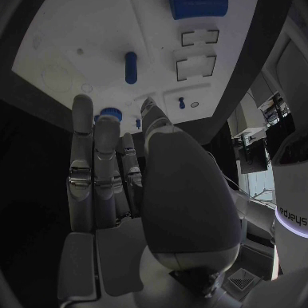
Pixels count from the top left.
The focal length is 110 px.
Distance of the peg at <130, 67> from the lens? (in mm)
120 mm
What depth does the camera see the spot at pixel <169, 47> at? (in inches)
5.2 in
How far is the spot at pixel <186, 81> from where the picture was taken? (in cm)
20.0 cm
